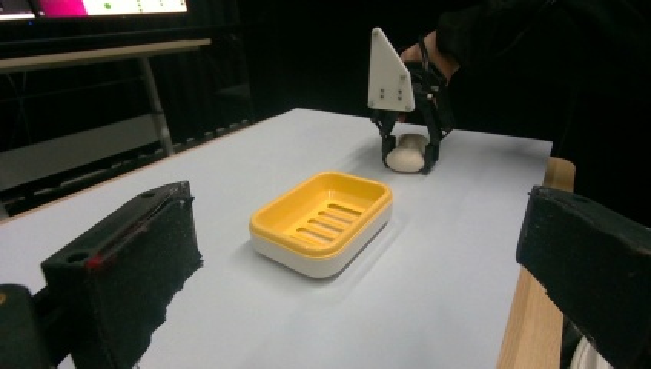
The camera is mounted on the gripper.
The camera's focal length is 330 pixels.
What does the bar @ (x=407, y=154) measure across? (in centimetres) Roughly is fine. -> Something like 5 cm.
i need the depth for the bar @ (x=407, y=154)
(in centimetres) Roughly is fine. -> 44 cm or so.
